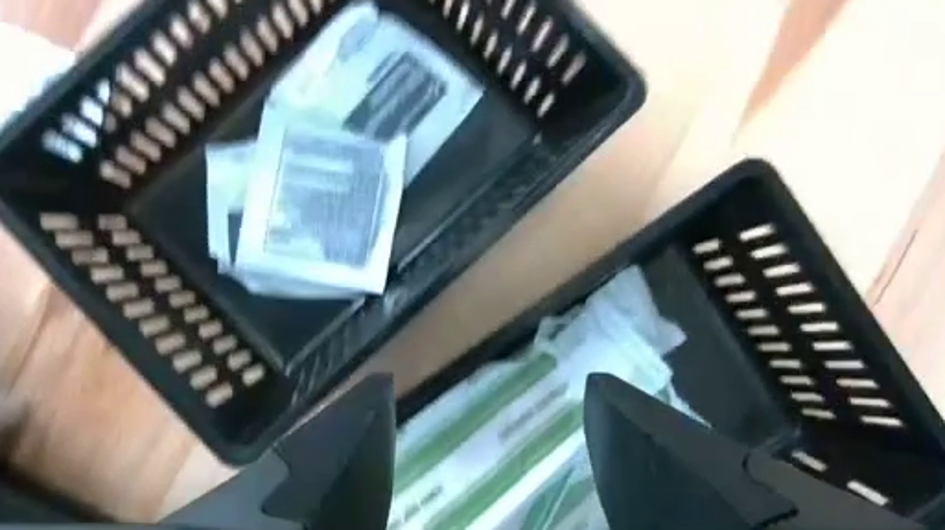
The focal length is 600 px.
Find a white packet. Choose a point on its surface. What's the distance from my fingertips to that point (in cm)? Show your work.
Where the fingertips would meet: pixel (497, 404), depth ≈ 11.0 cm
White packet: pixel (374, 81), depth ≈ 21.0 cm
Ahead = object depth − fingertip depth = 21.0 − 11.0 = 10.0 cm
Right of the fingertips ≈ -3.4 cm
Down from the fingertips ≈ -9.6 cm
Straight-line distance = √(ahead² + right² + down²) = √(10.0² + (-3.4)² + (-9.6)²) = 14.3 cm
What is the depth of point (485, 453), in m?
0.193
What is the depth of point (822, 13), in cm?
21.9
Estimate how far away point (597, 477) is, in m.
0.098
